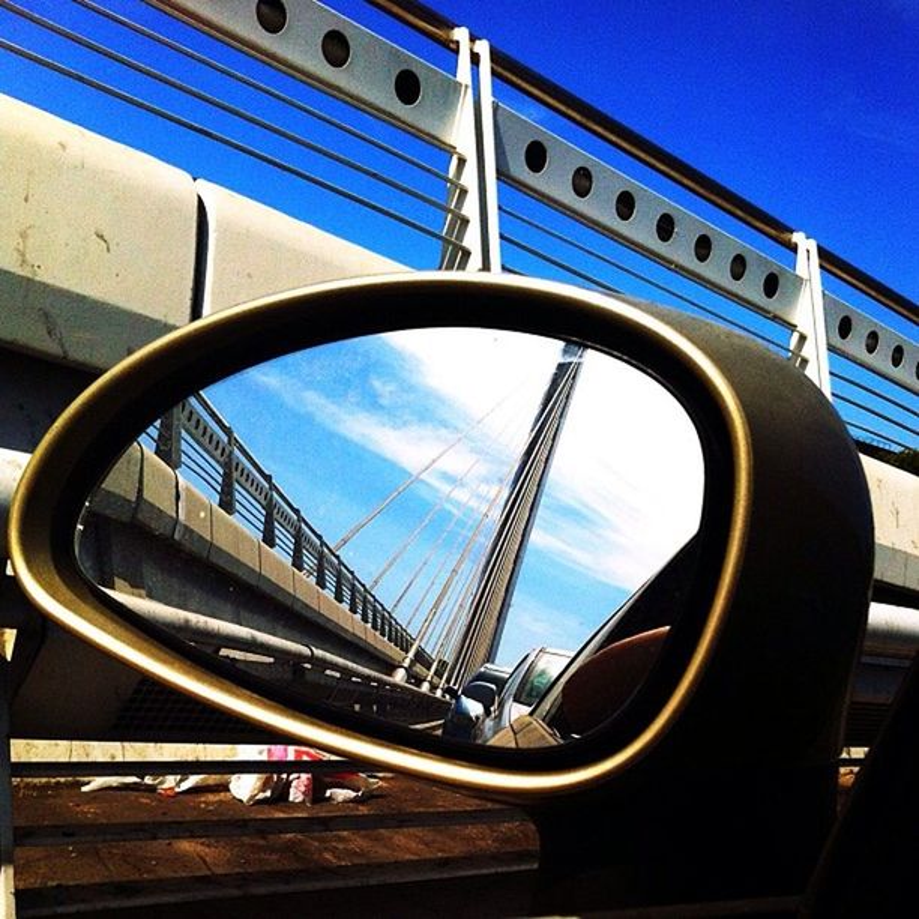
Query: Check the length of the black mirror casing @ (714, 670). Answer in centimetres. Just the number.
Result: 21.6
Query: Say which is nearer to the lens: the black mirror casing @ (714, 670) or the gold mirror trim @ (262, 711).
Result: black mirror casing
Query: How far apart are the gold mirror trim @ (262, 711) and the black mirror casing @ (714, 670) in real space, point to point? Answer in centimetres. Just the number.
Result: 14.0
Query: In the real world, how long is the gold mirror trim @ (262, 711)? Answer in centimetres. Just the number.
Result: 21.8
